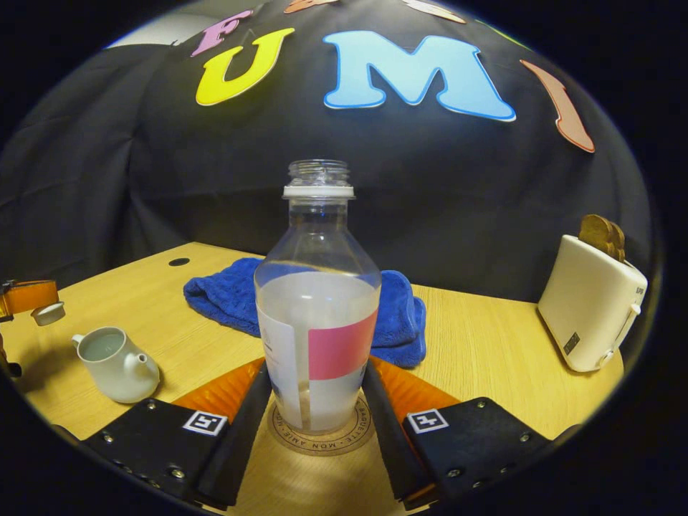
Q: What's the 3D distance pixel (317, 225) to pixel (474, 239) (cm)? Number only.
A: 33.3
Q: Compute the depth of pixel (474, 239) in camera coordinates. Use cm. Number only.
A: 33.2
Q: How far is pixel (175, 362) from me, looking through this camera (cm)? Number only.
A: 17.5
Q: the camera and pixel (390, 293) more than 50 centimetres apart? (Y/N)
A: N
Q: Determine the distance from pixel (175, 362) to pixel (390, 293). Use cm. Number only.
A: 27.9
Q: Can you tell me whether pixel (490, 193) or pixel (317, 225) is closer to the camera?
A: pixel (317, 225)
Q: In this picture, how far from the camera is pixel (281, 332) (cm)? Number only.
A: 8.3
Q: What's the length of the vector from pixel (490, 193) to pixel (324, 132) (cm)? Number only.
A: 29.7
